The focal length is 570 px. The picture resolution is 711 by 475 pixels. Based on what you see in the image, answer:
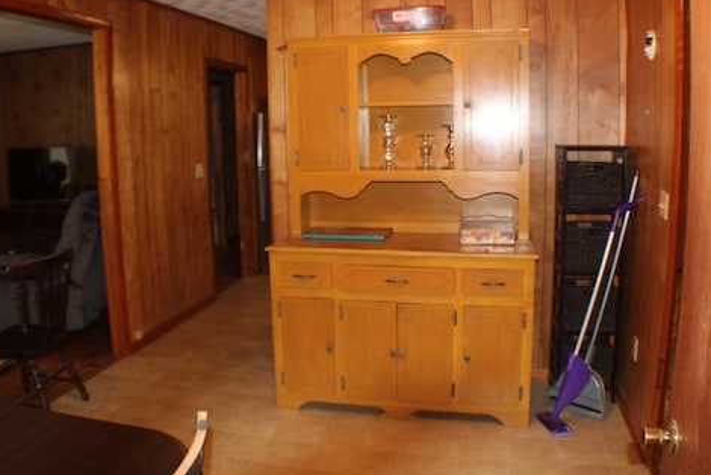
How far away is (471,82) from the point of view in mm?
2876

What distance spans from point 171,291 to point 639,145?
3401 millimetres

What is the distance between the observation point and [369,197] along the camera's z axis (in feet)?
11.2

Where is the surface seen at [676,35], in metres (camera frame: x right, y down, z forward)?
(1.28, -0.80, 2.23)

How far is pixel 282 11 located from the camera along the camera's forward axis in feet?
11.1

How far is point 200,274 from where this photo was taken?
4901 millimetres

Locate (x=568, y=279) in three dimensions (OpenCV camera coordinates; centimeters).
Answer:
(113, 22, 303)

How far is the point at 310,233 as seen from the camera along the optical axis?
322cm

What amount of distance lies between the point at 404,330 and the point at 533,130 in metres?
1.37

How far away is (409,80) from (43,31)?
12.5ft

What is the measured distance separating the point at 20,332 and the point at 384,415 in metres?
2.06

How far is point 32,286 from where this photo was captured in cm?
385

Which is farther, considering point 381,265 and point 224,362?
point 224,362

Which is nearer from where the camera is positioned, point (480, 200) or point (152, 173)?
point (480, 200)

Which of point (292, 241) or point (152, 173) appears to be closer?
point (292, 241)

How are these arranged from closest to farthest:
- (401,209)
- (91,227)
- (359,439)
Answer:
(359,439), (401,209), (91,227)

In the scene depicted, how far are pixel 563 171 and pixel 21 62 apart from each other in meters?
6.04

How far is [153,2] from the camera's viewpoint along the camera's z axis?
4006mm

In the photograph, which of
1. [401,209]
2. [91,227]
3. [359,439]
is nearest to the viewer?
[359,439]

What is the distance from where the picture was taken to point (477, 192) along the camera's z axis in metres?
2.97

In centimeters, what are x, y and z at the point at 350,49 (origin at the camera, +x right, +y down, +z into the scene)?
(-3, -100, 297)

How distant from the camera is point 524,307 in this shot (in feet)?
9.09

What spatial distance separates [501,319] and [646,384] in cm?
68
